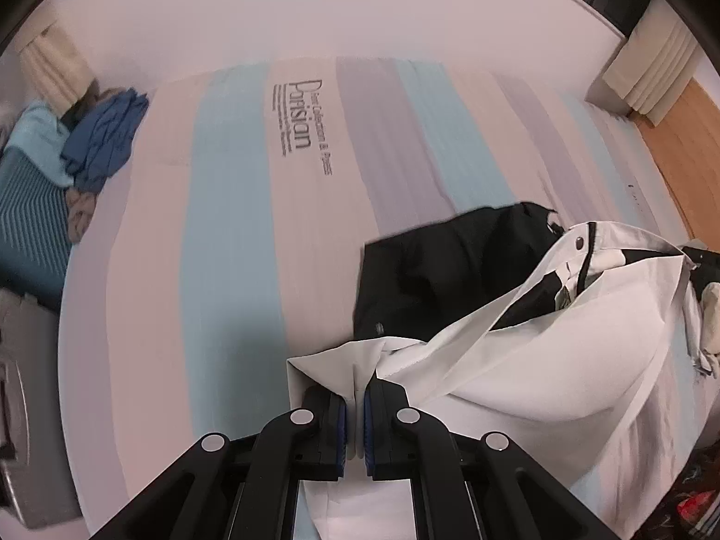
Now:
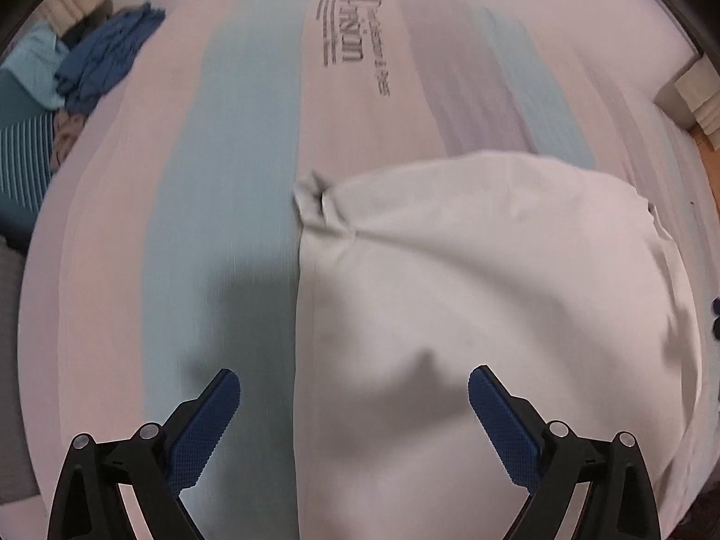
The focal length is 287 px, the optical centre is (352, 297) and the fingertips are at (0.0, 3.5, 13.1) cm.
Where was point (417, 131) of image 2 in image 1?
[353, 200]
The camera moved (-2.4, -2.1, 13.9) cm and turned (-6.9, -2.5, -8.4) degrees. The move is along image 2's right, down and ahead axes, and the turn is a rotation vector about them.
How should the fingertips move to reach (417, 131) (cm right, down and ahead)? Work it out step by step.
Same point in image 1: (353, 200)
Lens distortion: too large to triangulate
Estimated depth ≈ 25.3 cm
Right of the camera ≈ 6.7 cm
Down from the camera ≈ -17.0 cm
Offset = (right, down, depth) − fingertips = (6.7, -17.0, 25.3) − (0.0, 3.5, 13.1) = (6.7, -20.5, 12.2) cm
Between the fingers? no
